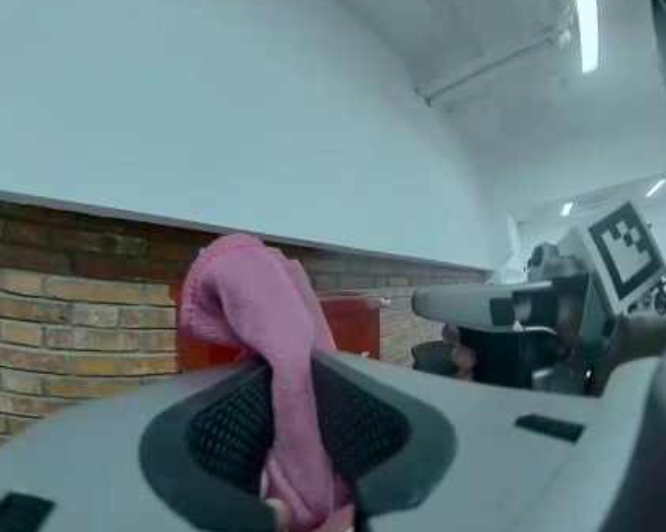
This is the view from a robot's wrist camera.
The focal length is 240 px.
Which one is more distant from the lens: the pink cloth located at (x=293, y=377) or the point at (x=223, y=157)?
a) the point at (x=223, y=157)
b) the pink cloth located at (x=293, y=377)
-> a) the point at (x=223, y=157)
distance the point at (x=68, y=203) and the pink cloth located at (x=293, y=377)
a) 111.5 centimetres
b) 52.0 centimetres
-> b) 52.0 centimetres
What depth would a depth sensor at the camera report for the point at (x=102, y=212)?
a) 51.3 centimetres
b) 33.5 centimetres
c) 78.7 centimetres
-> b) 33.5 centimetres
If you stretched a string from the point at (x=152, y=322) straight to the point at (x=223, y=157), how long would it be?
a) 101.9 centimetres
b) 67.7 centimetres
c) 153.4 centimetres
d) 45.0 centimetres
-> d) 45.0 centimetres
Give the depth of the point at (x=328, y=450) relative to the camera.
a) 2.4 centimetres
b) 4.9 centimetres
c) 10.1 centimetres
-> c) 10.1 centimetres
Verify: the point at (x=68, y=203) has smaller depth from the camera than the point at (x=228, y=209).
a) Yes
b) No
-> a) Yes
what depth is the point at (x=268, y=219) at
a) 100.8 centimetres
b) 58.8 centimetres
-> b) 58.8 centimetres
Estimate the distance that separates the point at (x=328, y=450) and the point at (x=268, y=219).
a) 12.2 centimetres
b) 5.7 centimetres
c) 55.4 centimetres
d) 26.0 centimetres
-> c) 55.4 centimetres
